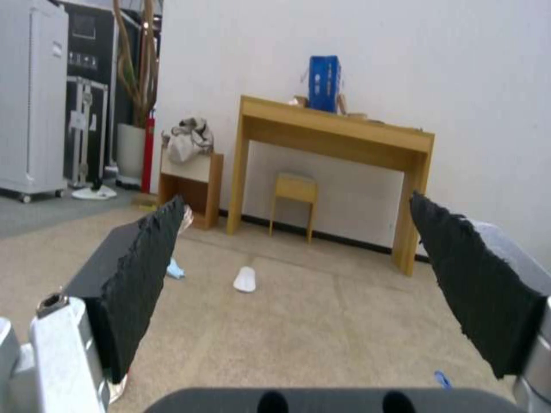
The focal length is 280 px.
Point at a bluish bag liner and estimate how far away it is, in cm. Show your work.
Position in the image: (324, 79)
Edge pixels: (308, 83), (339, 84)
Apparent span = √((339 - 308)² + (84 - 83)²) = 31 px
Actual span ≈ 22.0 cm
Distance = focal length × actual span / apparent span = 280 × 22.0 / 31 = 198.7 cm
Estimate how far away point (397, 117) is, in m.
2.322
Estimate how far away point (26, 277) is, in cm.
110.5
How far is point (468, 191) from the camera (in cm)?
231.2
